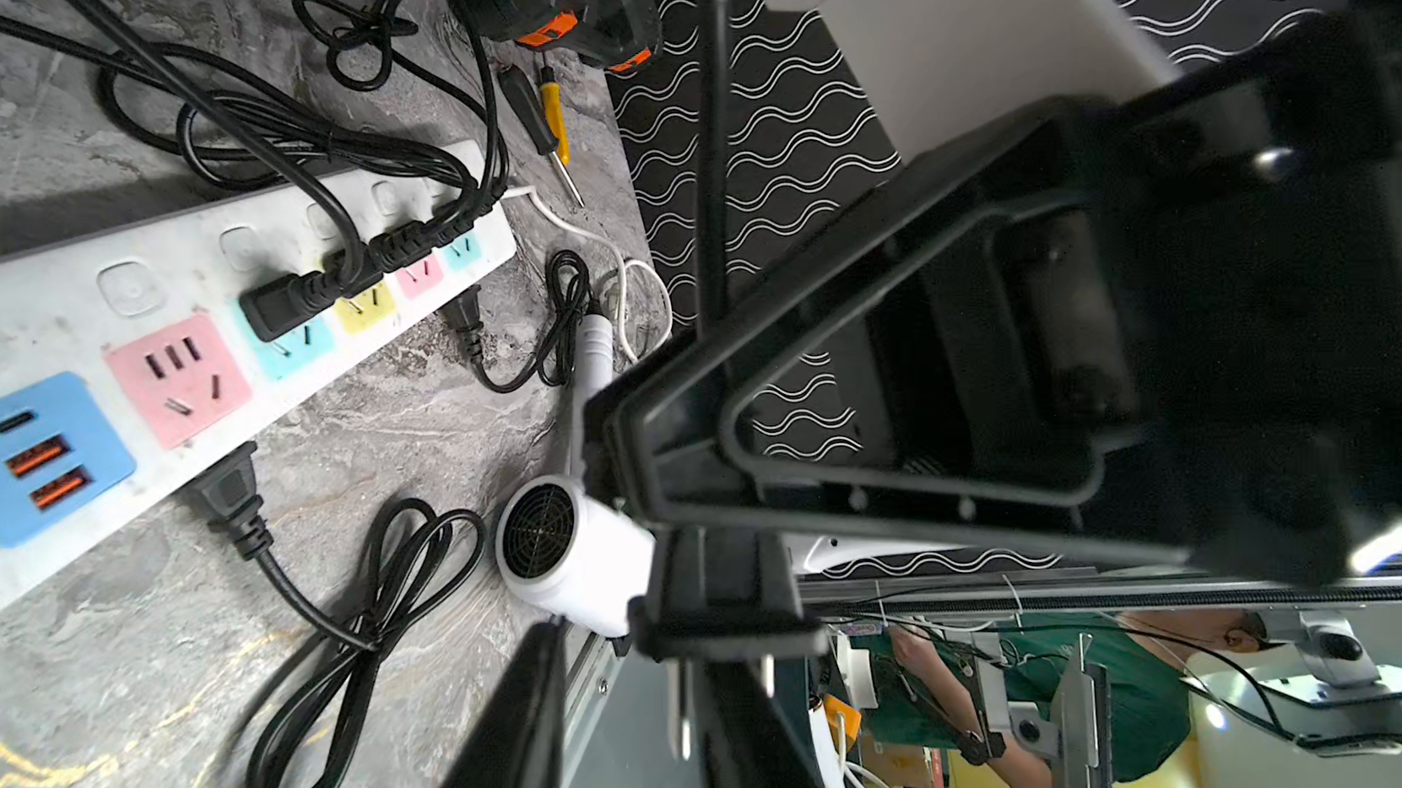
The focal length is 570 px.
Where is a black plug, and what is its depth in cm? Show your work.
Location: (219, 491)
Opposite edges: (216, 462), (271, 540)
Apparent size = √((271 − 216)² + (540 − 462)²) = 95 px
True size ≈ 3.6 cm
Depth = focal length × true size ÷ apparent size = 570 × 3.6 ÷ 95 = 21.6 cm
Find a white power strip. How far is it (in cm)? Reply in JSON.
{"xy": [46, 382], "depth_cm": 15.7}
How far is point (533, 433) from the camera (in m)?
0.42
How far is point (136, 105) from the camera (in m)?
0.22
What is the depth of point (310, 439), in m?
0.26
